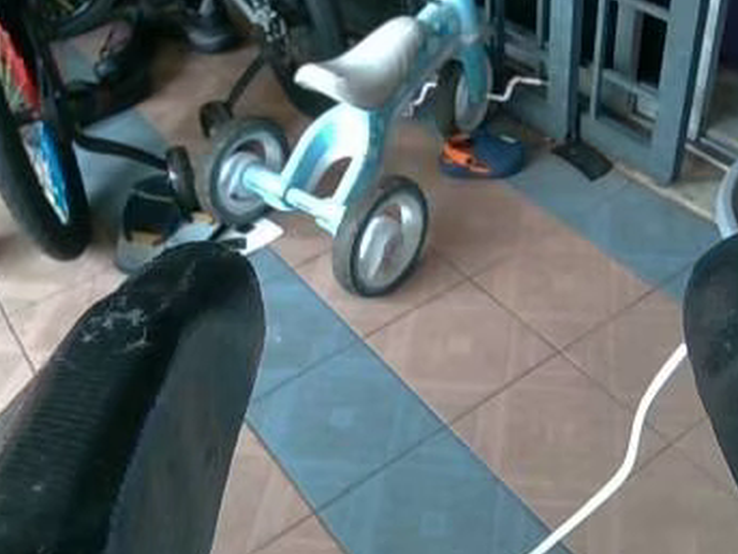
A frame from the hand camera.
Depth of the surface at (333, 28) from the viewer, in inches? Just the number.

54.0

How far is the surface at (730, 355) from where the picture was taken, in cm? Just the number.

8.6

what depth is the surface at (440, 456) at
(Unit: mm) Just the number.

1053

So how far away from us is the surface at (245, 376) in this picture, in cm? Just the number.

9.8

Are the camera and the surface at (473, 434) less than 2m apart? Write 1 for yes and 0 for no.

1

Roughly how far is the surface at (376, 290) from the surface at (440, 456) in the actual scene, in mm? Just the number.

271

